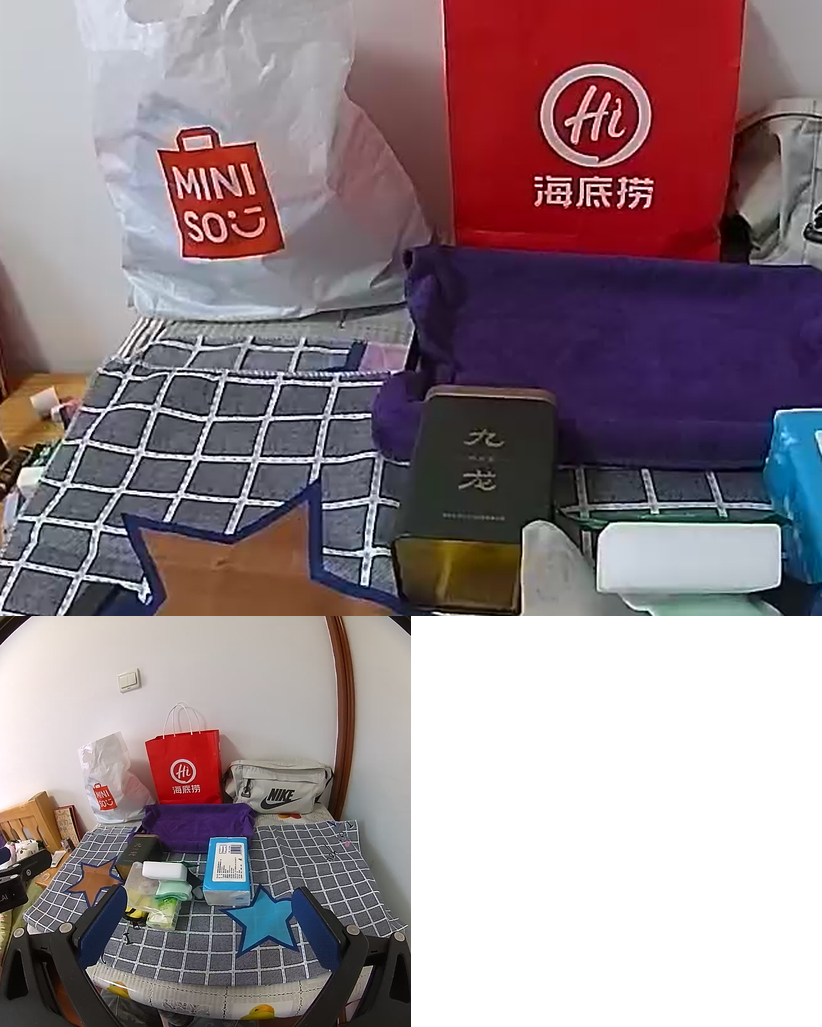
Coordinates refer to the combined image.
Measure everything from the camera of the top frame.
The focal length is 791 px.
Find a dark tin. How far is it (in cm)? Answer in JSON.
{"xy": [477, 502], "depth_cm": 39.6}
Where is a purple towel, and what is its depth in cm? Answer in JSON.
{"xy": [630, 355], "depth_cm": 59.0}
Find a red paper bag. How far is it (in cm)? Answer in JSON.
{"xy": [591, 105], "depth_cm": 57.6}
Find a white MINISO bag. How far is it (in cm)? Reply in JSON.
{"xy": [227, 131], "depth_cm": 50.1}
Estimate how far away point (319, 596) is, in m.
0.419
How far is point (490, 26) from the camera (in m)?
0.545
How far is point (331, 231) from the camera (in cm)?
56.7
